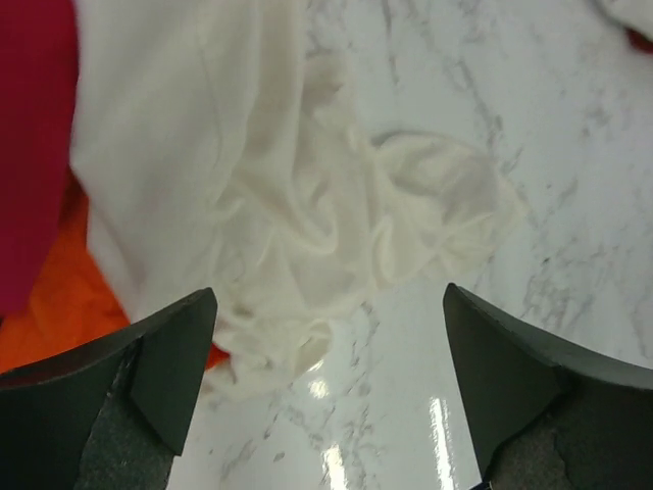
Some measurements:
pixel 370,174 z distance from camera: 12 inches.
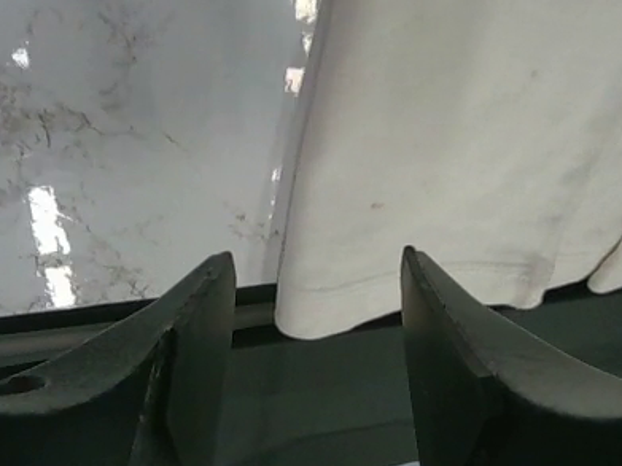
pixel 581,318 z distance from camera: 11 inches.
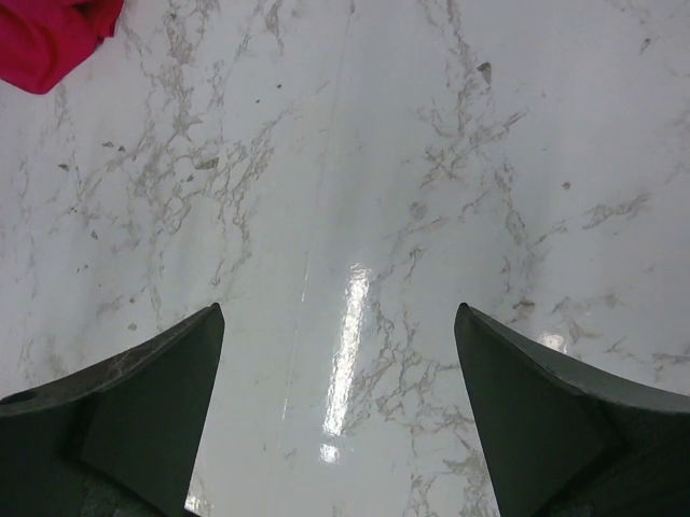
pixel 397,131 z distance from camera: 12 inches.
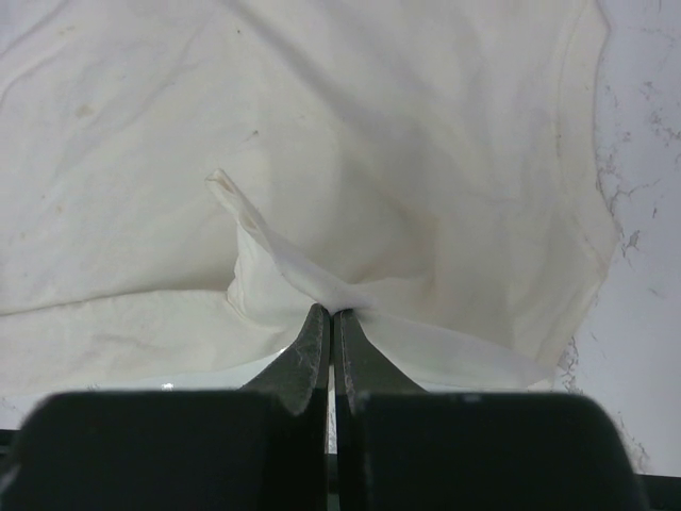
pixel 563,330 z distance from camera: 12 inches.
